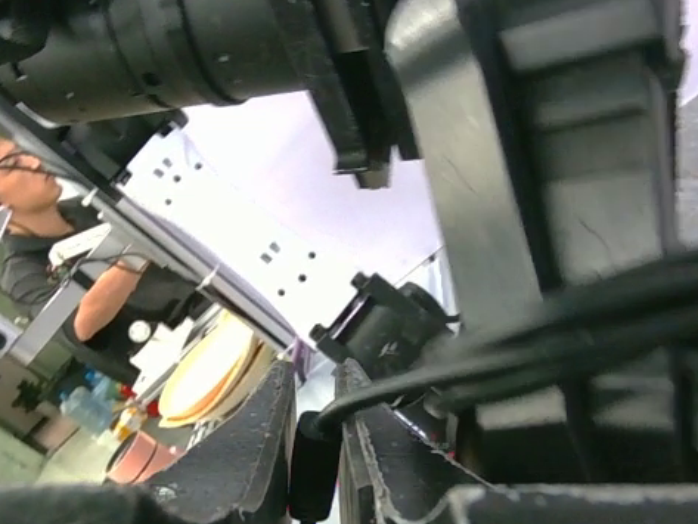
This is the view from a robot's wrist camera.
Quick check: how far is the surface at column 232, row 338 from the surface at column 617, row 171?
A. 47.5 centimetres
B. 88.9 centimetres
B.
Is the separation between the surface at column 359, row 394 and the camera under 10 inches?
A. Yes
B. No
A.
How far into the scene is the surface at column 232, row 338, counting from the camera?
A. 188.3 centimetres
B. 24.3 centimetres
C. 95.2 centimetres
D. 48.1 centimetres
C.
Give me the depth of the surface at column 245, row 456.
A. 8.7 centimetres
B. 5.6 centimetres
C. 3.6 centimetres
A.
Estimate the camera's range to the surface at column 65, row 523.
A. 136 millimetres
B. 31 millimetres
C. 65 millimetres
B.
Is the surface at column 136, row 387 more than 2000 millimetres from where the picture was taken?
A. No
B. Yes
A.
